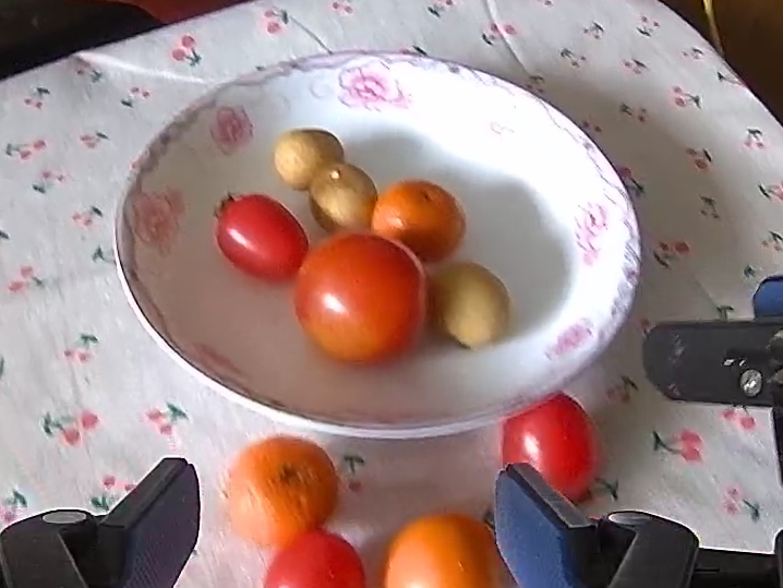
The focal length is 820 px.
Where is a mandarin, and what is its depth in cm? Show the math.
Position in the image: (281, 491)
Edges: (226, 512), (334, 468)
Apparent size = sqrt((334 - 226)^2 + (512 - 468)^2) = 117 px
Real size ≈ 3.4 cm
Distance = focal length * real size / apparent size = 820 * 3.4 / 117 = 23.8 cm
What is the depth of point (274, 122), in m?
0.335
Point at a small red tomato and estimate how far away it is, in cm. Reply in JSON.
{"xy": [314, 578], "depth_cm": 20.9}
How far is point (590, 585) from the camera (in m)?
0.100
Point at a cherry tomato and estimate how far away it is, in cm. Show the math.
Position in the image: (260, 235)
Edges: (237, 269), (284, 206)
Apparent size = sqrt((284 - 237)^2 + (269 - 206)^2) = 79 px
Real size ≈ 2.8 cm
Distance = focal length * real size / apparent size = 820 * 2.8 / 79 = 29.1 cm
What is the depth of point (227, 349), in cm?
26.4
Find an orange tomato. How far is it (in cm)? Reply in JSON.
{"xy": [440, 573], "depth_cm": 20.7}
